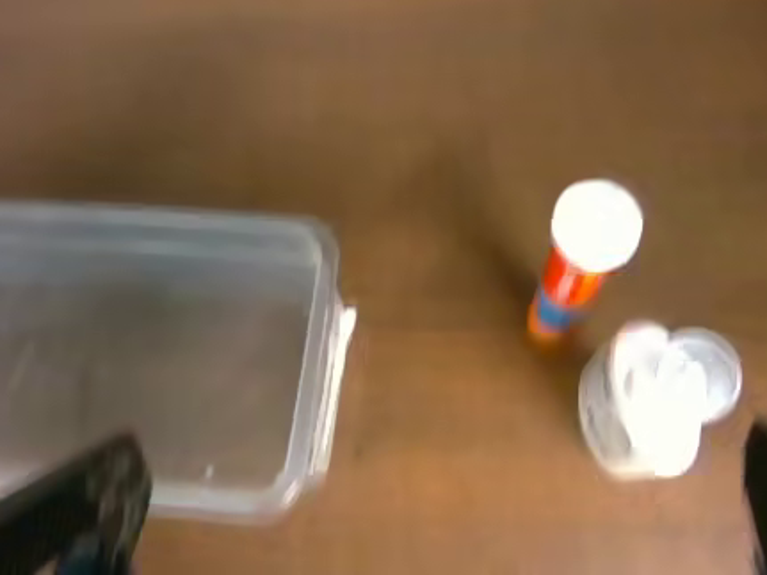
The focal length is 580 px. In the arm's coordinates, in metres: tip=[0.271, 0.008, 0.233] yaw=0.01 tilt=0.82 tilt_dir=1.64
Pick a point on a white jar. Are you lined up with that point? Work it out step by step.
White jar: pixel (653, 399)
Where the gripper would land if lowered vertically: (449, 482)
Gap right in the image ≈ 0.081 m
Gap up in the image ≈ 0.028 m
Image right, in the arm's axes = (cos(yaw), sin(yaw)) = (cos(0.01), sin(0.01)) = (1.000, 0.010)
Image up, in the arm's axes = (-sin(yaw), cos(yaw)) = (-0.010, 1.000)
Move = gap right × image right + gap up × image up = 0.081 × (1.000, 0.010) + 0.028 × (-0.010, 1.000) = (0.081, 0.029) m
Goal = tip + move = (0.271, 0.008) + (0.081, 0.029) = (0.352, 0.037) m
Length of the move = √(0.081² + 0.029²) = 0.086 m
Lined up (within 0.02 m)? 0.086 ≥ 0.02, so no
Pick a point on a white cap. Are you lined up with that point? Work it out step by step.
White cap: pixel (581, 262)
Where the gripper would land if lowered vertically: (449, 482)
Gap right in the image ≈ 0.054 m
Gap up in the image ≈ 0.076 m
Image right, in the arm's axes = (cos(yaw), sin(yaw)) = (cos(0.01), sin(0.01)) = (1.000, 0.010)
Image up, in the arm's axes = (-sin(yaw), cos(yaw)) = (-0.010, 1.000)
Move = gap right × image right + gap up × image up = 0.054 × (1.000, 0.010) + 0.076 × (-0.010, 1.000) = (0.053, 0.077) m
Goal = tip + move = (0.271, 0.008) + (0.053, 0.077) = (0.324, 0.085) m
Length of the move = √(0.053² + 0.077²) = 0.093 m
Lined up (within 0.02 m)? 0.093 ≥ 0.02, so no
